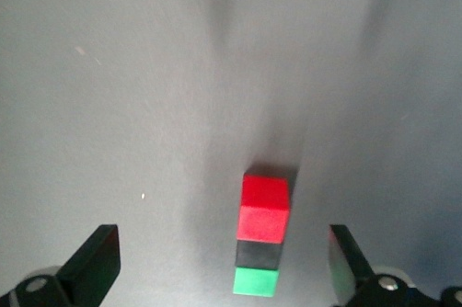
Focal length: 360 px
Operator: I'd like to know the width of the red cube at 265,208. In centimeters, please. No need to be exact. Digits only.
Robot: 3
